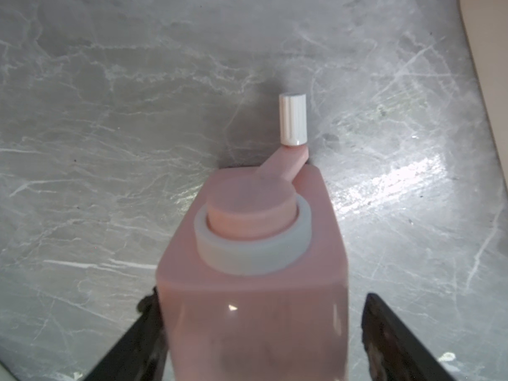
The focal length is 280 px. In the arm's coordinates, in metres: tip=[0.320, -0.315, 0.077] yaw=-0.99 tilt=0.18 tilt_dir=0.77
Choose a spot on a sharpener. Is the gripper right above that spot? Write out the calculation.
Sharpener: at (255, 273)
Spot straight below the gripper: (270, 309)
Gap right in the image ≈ -0.003 m
Gap up in the image ≈ 0.026 m
Image right, in the arm's axes = (cos(yaw), sin(yaw)) = (cos(-0.99), sin(-0.99)) = (0.549, -0.836)
Image up, in the arm's axes = (-sin(yaw), cos(yaw)) = (0.836, 0.549)
Move = gap right × image right + gap up × image up = -0.003 × (0.549, -0.836) + 0.026 × (0.836, 0.549) = (0.020, 0.017) m
Target = tip + move = (0.320, -0.315) + (0.020, 0.017) = (0.340, -0.298) m
Distance to move = √(0.020² + 0.017²) = 0.026 m
Lined up (within 0.02 m)? 0.026 ≥ 0.02, so no
